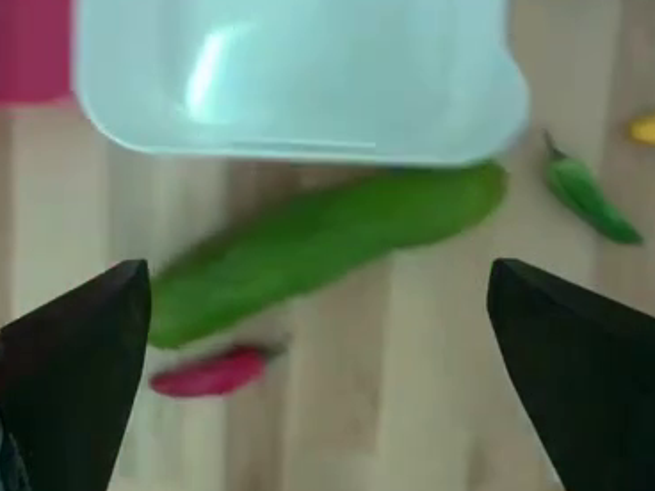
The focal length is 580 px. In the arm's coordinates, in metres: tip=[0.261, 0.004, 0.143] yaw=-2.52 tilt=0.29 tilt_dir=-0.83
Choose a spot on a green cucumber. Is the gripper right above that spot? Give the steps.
Green cucumber: at (326, 248)
Going straight down, the gripper lands at: (306, 222)
Offset right in the picture ≈ 0.008 m
Offset up in the picture ≈ -0.009 m
Picture right, in the arm's axes = (cos(yaw), sin(yaw)) = (cos(-2.52), sin(-2.52)) = (-0.813, -0.582)
Picture up, in the arm's axes = (-sin(yaw), cos(yaw)) = (0.582, -0.813)
Move = offset right × picture right + offset up × picture up = 0.008 × (-0.813, -0.582) + (-0.009) × (0.582, -0.813) = (-0.012, 0.003) m
Goal = tip + move = (0.261, 0.004) + (-0.012, 0.003) = (0.249, 0.007) m
Distance to move = √((-0.012)² + 0.003²) = 0.012 m
Lined up (within 0.02 m)? 0.012 < 0.02, so yes
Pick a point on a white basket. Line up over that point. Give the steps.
White basket: at (298, 24)
Going straight down, the gripper lands at: (306, 222)
Offset right in the picture ≈ -0.003 m
Offset up in the picture ≈ 0.082 m
Picture right, in the arm's axes = (cos(yaw), sin(yaw)) = (cos(-2.52), sin(-2.52)) = (-0.813, -0.582)
Picture up, in the arm's axes = (-sin(yaw), cos(yaw)) = (0.582, -0.813)
Move = offset right × picture right + offset up × picture up = -0.003 × (-0.813, -0.582) + 0.082 × (0.582, -0.813) = (0.050, -0.065) m
Goal = tip + move = (0.261, 0.004) + (0.050, -0.065) = (0.311, -0.061) m
Distance to move = √(0.050² + (-0.065)²) = 0.082 m
Lined up before moving (within 0.02 m)? 0.082 ≥ 0.02, so no
